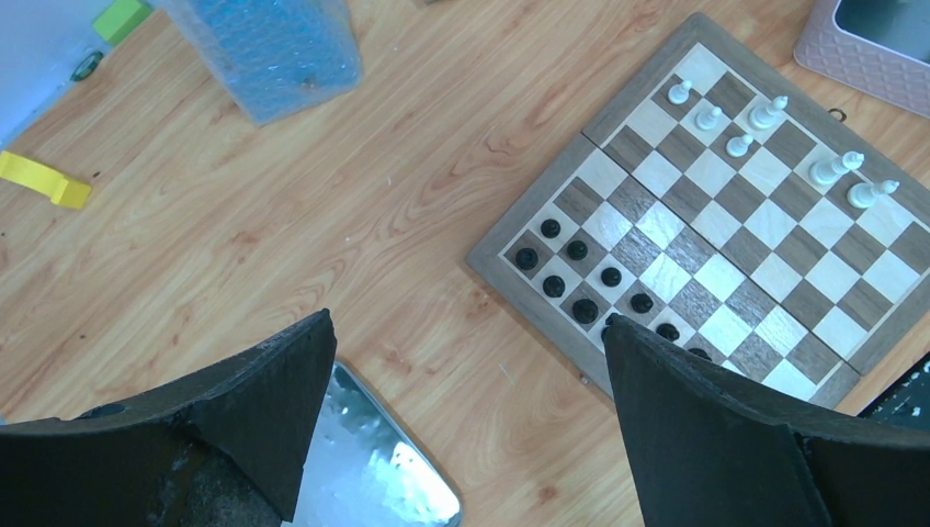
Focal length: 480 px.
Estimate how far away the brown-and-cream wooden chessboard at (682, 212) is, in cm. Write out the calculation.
Physical size ≈ 28.6 cm
Opposite edges: (587, 125), (859, 376)
Size in pixels = √((859 − 587)² + (376 − 125)²) = 370 px
Depth = focal length × physical size / size in pixels = 480 × 28.6 / 370 = 37.1 cm
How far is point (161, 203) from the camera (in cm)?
45.0
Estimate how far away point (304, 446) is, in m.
0.124
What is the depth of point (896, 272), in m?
0.362
